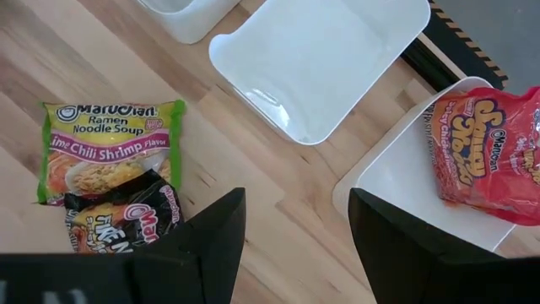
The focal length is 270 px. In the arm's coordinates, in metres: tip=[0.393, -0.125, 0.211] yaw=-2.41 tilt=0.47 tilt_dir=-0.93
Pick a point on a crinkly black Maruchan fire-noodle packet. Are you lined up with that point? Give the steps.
Crinkly black Maruchan fire-noodle packet: pixel (116, 220)
Going straight down, the gripper lands at: (272, 189)
Offset right in the picture ≈ -0.154 m
Offset up in the picture ≈ -0.030 m
Picture right, in the arm's axes = (cos(yaw), sin(yaw)) = (cos(-2.41), sin(-2.41)) = (-0.744, -0.668)
Picture up, in the arm's axes = (-sin(yaw), cos(yaw)) = (0.668, -0.744)
Move = offset right · picture right + offset up · picture up = -0.154 · (-0.744, -0.668) + (-0.030) · (0.668, -0.744) = (0.095, 0.125) m
Goal = tip + move = (0.393, -0.125) + (0.095, 0.125) = (0.488, 0.000) m
Distance to move = √(0.095² + 0.125²) = 0.157 m
Lined up (within 0.02 m)? 0.157 ≥ 0.02, so no
